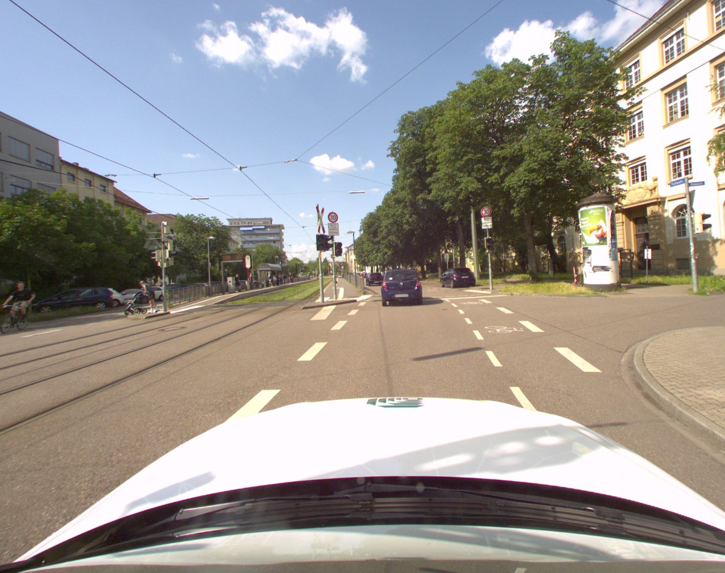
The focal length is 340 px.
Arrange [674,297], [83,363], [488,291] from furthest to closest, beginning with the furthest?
[488,291]
[674,297]
[83,363]

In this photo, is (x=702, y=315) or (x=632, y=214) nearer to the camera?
(x=702, y=315)

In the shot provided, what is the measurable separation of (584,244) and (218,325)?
1549 centimetres

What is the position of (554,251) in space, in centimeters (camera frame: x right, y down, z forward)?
(2277, -413, 3867)

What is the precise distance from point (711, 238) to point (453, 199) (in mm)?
17057

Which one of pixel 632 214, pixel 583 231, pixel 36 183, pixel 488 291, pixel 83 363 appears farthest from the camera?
pixel 36 183

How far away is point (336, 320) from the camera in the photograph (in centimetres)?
1081

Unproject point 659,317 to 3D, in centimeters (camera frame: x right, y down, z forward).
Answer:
(782, 81, 848)

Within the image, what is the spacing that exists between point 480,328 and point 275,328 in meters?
5.55

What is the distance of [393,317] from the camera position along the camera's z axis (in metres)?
10.8

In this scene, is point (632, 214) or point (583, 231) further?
point (632, 214)

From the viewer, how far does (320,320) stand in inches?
432

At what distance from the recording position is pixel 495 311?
1105 centimetres

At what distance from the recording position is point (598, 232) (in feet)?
46.9

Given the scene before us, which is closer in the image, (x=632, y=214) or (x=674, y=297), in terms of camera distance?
(x=674, y=297)

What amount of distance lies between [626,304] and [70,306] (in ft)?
104

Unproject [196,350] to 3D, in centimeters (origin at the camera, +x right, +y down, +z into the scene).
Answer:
(-340, 129, 753)

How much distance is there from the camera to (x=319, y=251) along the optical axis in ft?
52.5

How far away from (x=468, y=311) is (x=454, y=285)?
1299cm

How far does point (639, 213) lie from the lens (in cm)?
2544

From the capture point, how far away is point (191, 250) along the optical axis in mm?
59419

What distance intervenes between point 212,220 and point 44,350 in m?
55.5

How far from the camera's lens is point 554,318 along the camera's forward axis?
30.2 ft
